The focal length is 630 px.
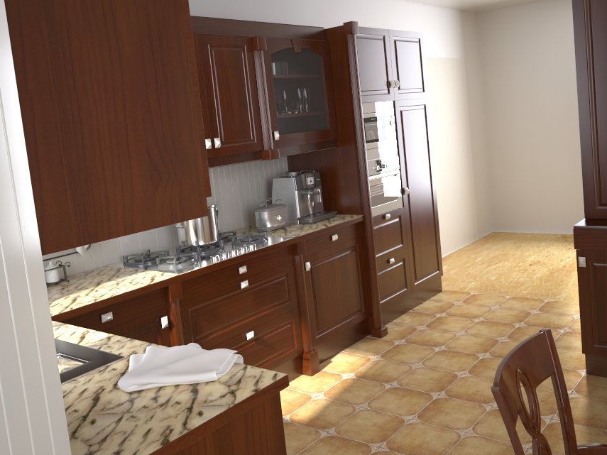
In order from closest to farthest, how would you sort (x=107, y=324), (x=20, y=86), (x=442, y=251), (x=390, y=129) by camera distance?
(x=20, y=86) → (x=107, y=324) → (x=390, y=129) → (x=442, y=251)

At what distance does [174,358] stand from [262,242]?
1.72 m

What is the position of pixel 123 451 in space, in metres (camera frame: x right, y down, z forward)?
(-0.37, 0.46, 1.33)

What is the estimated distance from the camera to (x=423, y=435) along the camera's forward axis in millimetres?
2868

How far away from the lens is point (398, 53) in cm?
439

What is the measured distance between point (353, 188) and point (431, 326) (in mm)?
1073

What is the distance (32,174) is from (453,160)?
18.4 ft

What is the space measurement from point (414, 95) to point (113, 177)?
11.9 feet

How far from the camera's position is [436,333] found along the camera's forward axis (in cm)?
409

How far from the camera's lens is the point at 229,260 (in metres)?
3.13

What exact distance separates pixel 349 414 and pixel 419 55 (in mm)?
2753

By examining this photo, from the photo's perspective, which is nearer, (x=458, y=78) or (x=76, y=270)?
(x=76, y=270)

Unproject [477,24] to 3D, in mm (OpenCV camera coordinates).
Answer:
(1921, -2239, 6746)

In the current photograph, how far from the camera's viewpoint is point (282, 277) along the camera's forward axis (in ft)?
11.5

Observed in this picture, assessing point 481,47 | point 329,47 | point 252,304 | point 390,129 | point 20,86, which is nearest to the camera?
point 20,86

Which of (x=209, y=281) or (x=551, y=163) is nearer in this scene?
(x=209, y=281)

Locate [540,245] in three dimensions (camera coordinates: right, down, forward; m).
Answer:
(2.35, 0.18, 6.19)

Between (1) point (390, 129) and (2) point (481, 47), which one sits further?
(2) point (481, 47)

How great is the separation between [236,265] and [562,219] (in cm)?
461

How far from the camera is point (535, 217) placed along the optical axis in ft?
22.3

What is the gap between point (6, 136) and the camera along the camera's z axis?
3.22 ft

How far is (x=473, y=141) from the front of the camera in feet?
22.0

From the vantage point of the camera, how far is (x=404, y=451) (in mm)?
2761
